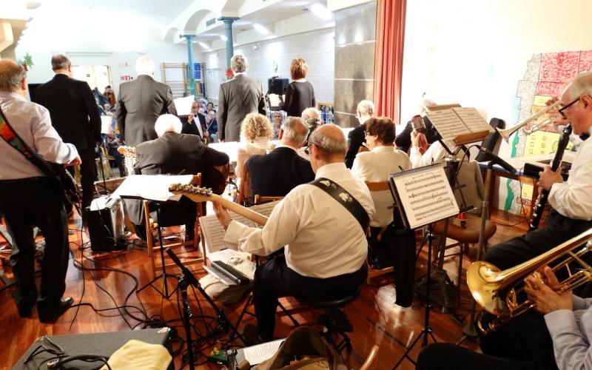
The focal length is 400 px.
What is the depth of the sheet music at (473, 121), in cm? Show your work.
Edge pixels: (452, 109), (493, 130)
Physical size parallel to the image plane ≈ 26.6 cm
Size in pixels = √((493 - 452)² + (130 - 109)²) = 46 px
Depth = focal length × physical size / size in pixels = 400 × 26.6 / 46 = 231.3 cm
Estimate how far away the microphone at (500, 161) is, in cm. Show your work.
Edge pixels: (480, 149), (515, 173)
Physical size parallel to the image plane ≈ 21.7 cm
Size in pixels = √((515 - 480)² + (173 - 149)²) = 42 px
Depth = focal length × physical size / size in pixels = 400 × 21.7 / 42 = 206.7 cm
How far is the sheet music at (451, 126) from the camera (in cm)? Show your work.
Edge pixels: (434, 106), (446, 141)
Physical size parallel to the image plane ≈ 19.8 cm
Size in pixels = √((446 - 434)² + (141 - 106)²) = 37 px
Depth = focal length × physical size / size in pixels = 400 × 19.8 / 37 = 214.1 cm
